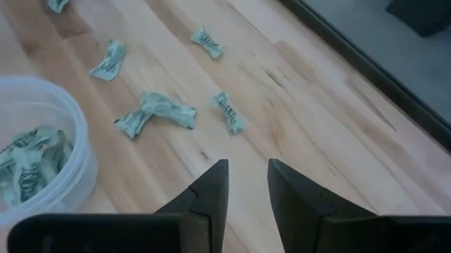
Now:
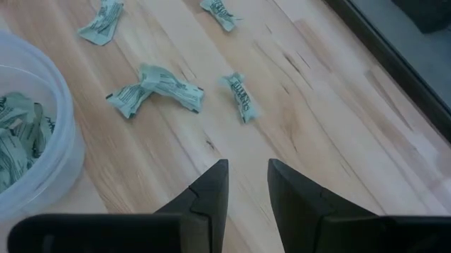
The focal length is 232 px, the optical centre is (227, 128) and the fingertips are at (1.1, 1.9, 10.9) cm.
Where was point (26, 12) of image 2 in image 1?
[50, 61]
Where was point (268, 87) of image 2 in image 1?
[254, 102]
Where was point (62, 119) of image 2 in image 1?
[79, 140]
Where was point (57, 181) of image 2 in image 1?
[77, 191]
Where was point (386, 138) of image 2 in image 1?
[371, 140]
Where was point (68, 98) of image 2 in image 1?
[84, 123]
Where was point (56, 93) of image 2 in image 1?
[74, 119]
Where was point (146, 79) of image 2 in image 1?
[146, 104]
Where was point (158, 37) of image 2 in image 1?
[156, 68]
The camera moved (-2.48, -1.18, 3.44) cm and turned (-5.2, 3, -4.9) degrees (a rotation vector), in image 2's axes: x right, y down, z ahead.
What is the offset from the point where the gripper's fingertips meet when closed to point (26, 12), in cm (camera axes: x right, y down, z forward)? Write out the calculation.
Match in image 1: (50, 61)
Lens distortion: small
Corrected for the turn = (50, 61) rotated by (5.2, -3, 4.9) degrees = (31, 17)
Parallax in x = 31 - 26 = 5 px, too small to triangulate
Depth by eye ≈ 22.2 cm
Right of the camera ≈ -19.5 cm
Down from the camera ≈ -11.3 cm
Offset = (right, down, depth) - fingertips = (-19.5, -11.3, 22.2) - (1.1, 1.9, 10.9) = (-20.6, -13.2, 11.3) cm
Between the fingers? no
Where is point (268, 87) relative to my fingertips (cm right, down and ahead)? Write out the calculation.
Match in image 1: (254, 102)
Lens distortion: small
Corrected for the turn = (254, 102) rotated by (5.2, -3, 4.9) degrees = (245, 83)
Parallax in x = 245 - 268 = -23 px
Pixels from centre = 245 - 227 = 18 px
Depth = (focal length · move right - pixels from centre · move ahead) / parallax = (232 · (-2.48) - 18 · 3.44) / (-23) = (-575.36 - 61.92) / (-23) = -637.28 / (-23) = 27.7 cm
Right of the camera = (x - centre x) · depth / focal length = (268 - 227) · 27.7 / 232 = 4.9 cm
Down from the camera = (y - centre y) · depth / focal length = (87 - 128) · 27.7 / 232 = -4.9 cm
Offset = (right, down, depth) - fingertips = (4.9, -4.9, 27.7) - (1.1, 1.9, 10.9) = (3.8, -6.8, 16.8) cm
Between the fingers? no
